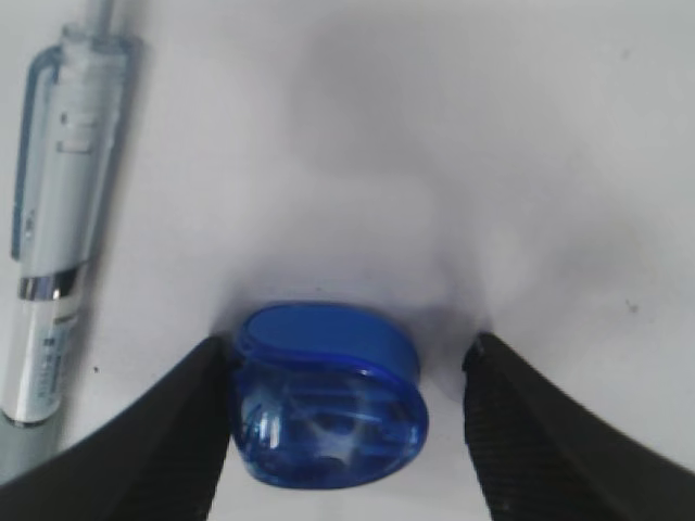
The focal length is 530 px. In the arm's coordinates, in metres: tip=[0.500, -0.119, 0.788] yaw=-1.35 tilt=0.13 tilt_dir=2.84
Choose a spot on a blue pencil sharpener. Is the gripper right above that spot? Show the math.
Blue pencil sharpener: at (327, 396)
Going straight down, the gripper lands at: (344, 351)
Offset right in the image ≈ -0.002 m
Offset up in the image ≈ 0.008 m (measured in the arm's xy plane; from this camera angle, the point appears below the landing spot)
Image right, in the arm's axes = (cos(yaw), sin(yaw)) = (cos(-1.35), sin(-1.35)) = (0.219, -0.976)
Image up, in the arm's axes = (-sin(yaw), cos(yaw)) = (0.976, 0.219)
Move = offset right * image right + offset up * image up = -0.002 * (0.219, -0.976) + 0.008 * (0.976, 0.219) = (0.007, 0.004) m
Goal = tip + move = (0.500, -0.119) + (0.007, 0.004) = (0.507, -0.115) m
Length of the move = sqrt(0.007^2 + 0.004^2) = 0.008 m
Lined up (within 0.02 m)? 0.008 < 0.02, so yes
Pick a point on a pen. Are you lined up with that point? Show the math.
Pen: at (54, 250)
Going straight down, the gripper lands at: (344, 351)
Offset right in the image ≈ -0.052 m
Offset up in the image ≈ 0.031 m
Image right, in the arm's axes = (cos(yaw), sin(yaw)) = (cos(-1.35), sin(-1.35)) = (0.219, -0.976)
Image up, in the arm's axes = (-sin(yaw), cos(yaw)) = (0.976, 0.219)
Move = offset right * image right + offset up * image up = -0.052 * (0.219, -0.976) + 0.031 * (0.976, 0.219) = (0.019, 0.058) m
Goal = tip + move = (0.500, -0.119) + (0.019, 0.058) = (0.519, -0.061) m
Length of the move = sqrt(0.019^2 + 0.058^2) = 0.061 m
Lined up (within 0.02 m)? 0.061 >= 0.02, so no
